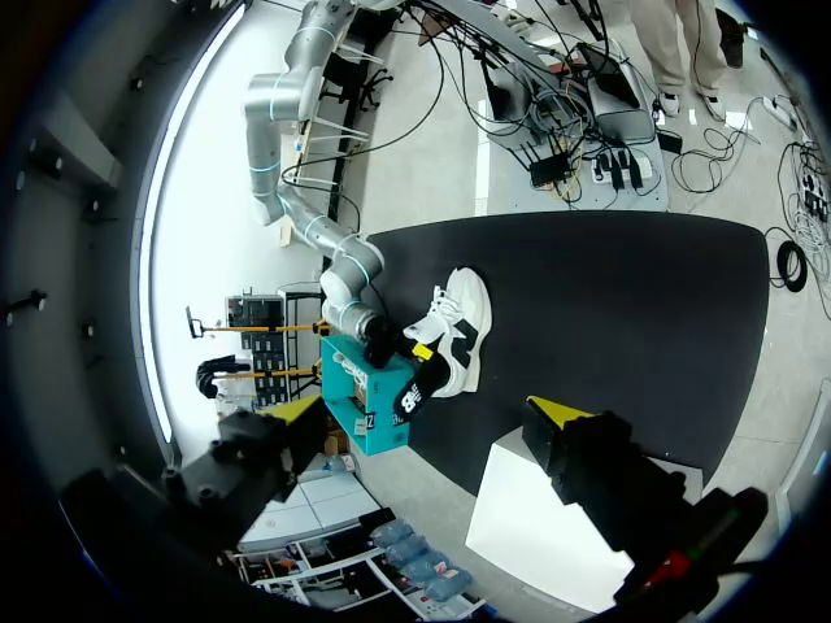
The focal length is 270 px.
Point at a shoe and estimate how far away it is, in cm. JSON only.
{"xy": [457, 321], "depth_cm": 55.5}
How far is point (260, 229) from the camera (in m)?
2.87
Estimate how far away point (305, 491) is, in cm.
257.2
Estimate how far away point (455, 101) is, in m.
1.67
